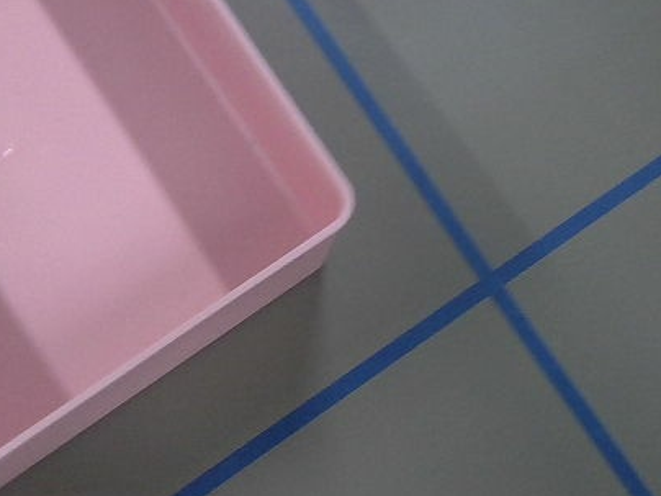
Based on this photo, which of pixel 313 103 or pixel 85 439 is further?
pixel 313 103

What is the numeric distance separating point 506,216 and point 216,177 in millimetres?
168

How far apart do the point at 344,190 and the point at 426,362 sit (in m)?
0.13

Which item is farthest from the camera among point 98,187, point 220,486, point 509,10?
point 509,10

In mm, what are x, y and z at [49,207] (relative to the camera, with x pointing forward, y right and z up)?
(434, -156, 23)

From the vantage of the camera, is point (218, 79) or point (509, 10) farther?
point (509, 10)

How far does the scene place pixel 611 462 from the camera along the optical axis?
1.328 ft

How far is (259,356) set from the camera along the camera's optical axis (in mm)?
418

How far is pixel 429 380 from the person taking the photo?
0.41 meters

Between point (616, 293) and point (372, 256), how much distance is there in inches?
5.56

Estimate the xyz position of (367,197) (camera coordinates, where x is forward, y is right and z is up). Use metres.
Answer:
(0.440, 0.021, 0.029)

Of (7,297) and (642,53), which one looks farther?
(642,53)

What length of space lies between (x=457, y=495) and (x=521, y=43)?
0.27m

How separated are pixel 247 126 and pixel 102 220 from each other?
0.10 m

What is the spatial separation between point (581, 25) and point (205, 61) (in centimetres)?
22.9

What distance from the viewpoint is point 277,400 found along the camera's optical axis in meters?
0.41

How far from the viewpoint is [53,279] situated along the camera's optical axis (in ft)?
1.39

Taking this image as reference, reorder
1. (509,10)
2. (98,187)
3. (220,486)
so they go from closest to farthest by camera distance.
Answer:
(220,486)
(98,187)
(509,10)

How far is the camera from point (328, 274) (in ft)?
1.41

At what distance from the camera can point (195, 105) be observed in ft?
1.47

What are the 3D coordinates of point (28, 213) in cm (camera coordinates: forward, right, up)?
(43.3, -16.7, 1.9)

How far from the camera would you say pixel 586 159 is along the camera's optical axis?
1.462 feet

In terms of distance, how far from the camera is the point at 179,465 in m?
0.41
